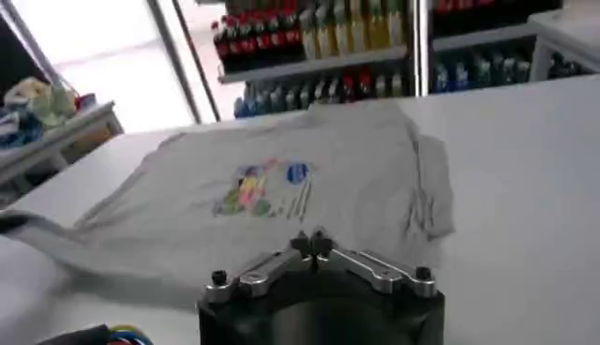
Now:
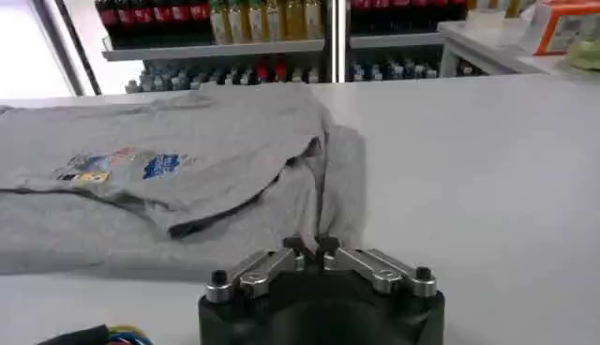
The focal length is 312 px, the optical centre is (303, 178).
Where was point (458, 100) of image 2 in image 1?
[538, 107]
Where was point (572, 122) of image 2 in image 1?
out of view
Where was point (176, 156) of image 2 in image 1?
[305, 165]
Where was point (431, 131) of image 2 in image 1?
[508, 138]
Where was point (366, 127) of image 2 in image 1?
[449, 138]
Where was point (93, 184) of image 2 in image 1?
[256, 186]
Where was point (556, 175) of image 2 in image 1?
out of view
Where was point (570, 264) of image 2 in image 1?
out of view
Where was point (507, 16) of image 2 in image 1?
out of view
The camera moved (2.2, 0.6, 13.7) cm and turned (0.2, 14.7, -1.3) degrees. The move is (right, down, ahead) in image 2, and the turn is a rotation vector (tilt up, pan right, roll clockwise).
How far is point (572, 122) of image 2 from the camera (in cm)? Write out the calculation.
In image 1: out of view, so can't triangulate
Depth by eye ≈ 37.8 cm
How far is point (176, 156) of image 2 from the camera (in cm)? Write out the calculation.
In image 1: (305, 165)
Lens distortion: small
Without the rotation = (305, 165) rotated by (-0.2, -14.7, 1.3) degrees = (224, 165)
Shift in x = 224 − 176 = 48 px
Pixels from centre = 224 − 303 = -79 px
Depth = (focal length × move right − pixels from centre × move ahead) ÷ shift = (312 × 2.2 − (-79) × 13.7) ÷ 48 = (686.4 − (-1082.3)) ÷ 48 = 1768.7 ÷ 48 = 36.8 cm
